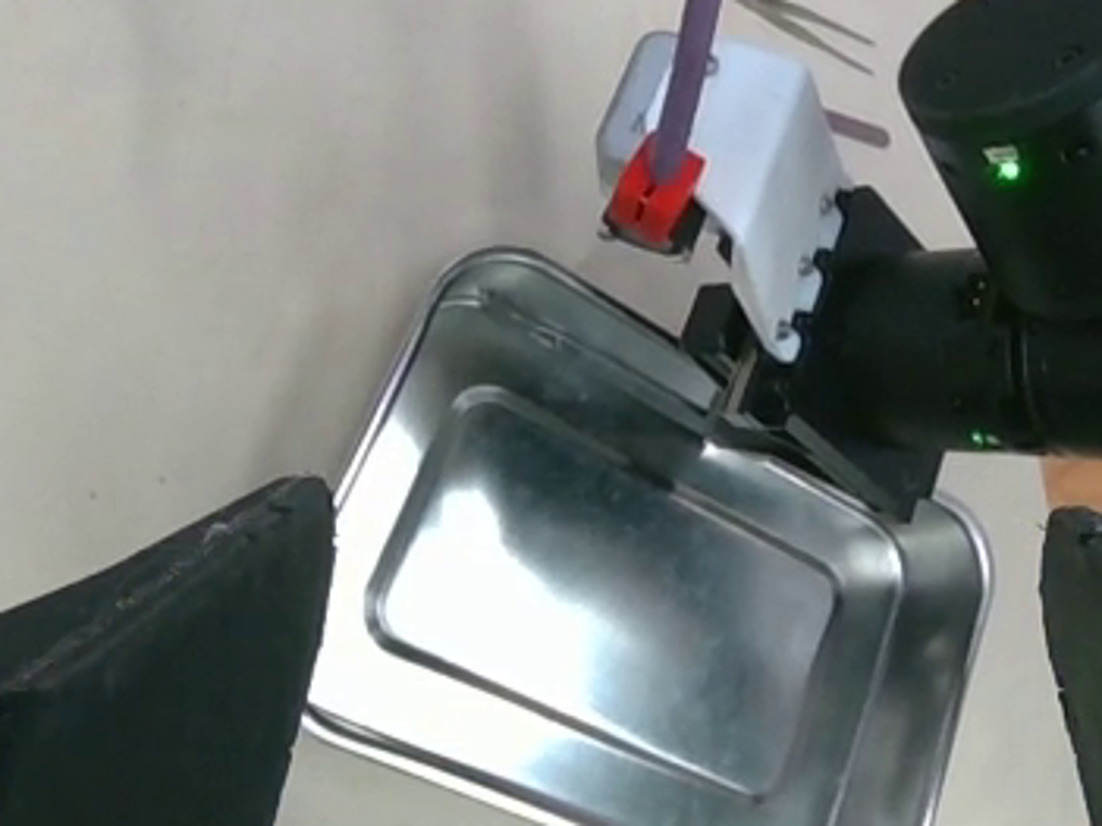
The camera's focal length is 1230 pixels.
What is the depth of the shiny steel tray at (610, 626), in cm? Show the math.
Real size ≈ 23.0 cm
Edge pixels: (350, 466), (960, 700)
Size in pixels = sqrt((960 - 350)^2 + (700 - 466)^2) = 653 px
Depth = focal length * real size / size in pixels = 1230 * 23.0 / 653 = 43.3 cm
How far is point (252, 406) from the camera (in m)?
0.383
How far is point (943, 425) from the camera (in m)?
0.325
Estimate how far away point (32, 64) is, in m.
0.371
